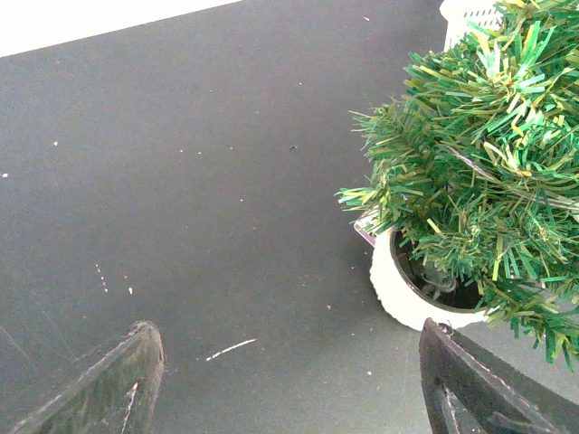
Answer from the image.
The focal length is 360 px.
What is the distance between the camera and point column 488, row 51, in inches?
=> around 4.7 inches
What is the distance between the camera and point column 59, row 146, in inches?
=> around 15.2 inches
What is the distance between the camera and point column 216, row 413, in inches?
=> around 10.4 inches
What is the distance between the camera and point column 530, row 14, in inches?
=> around 5.4 inches
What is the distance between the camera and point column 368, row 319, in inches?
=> around 12.4 inches
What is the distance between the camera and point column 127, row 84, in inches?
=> around 17.8 inches
